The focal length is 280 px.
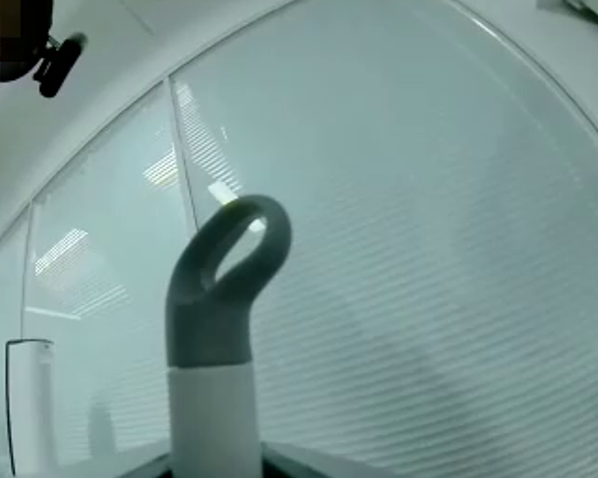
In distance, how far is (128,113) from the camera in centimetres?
120.5

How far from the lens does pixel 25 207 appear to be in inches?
52.50

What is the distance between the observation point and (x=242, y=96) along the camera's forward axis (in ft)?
3.174

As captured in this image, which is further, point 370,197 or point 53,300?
point 53,300

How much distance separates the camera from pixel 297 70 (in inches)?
36.80

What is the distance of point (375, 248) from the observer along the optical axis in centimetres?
64.7

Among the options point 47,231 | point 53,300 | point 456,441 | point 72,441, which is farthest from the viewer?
point 47,231

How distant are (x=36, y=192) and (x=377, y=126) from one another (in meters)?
1.863

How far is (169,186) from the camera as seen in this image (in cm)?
91.7

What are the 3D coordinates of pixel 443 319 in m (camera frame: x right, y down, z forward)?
(0.300, 0.152, 0.553)

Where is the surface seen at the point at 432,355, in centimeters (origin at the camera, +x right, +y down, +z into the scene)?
(27.7, 22.0, 53.2)

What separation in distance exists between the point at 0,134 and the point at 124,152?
2.094 meters

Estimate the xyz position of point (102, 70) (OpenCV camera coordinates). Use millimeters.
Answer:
(-1241, -1227, 1571)

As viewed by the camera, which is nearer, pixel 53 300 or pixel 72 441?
pixel 72 441

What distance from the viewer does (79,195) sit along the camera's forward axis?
1116mm

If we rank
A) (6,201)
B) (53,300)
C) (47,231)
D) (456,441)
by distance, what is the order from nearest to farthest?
(456,441), (53,300), (47,231), (6,201)

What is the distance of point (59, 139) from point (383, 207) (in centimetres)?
197.9

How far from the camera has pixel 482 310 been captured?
538mm

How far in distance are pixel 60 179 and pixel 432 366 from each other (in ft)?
6.051

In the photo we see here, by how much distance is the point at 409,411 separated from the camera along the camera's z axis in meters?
0.498

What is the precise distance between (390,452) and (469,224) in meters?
0.507

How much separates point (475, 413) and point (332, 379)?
0.301 meters

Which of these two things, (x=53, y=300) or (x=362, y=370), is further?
(x=53, y=300)
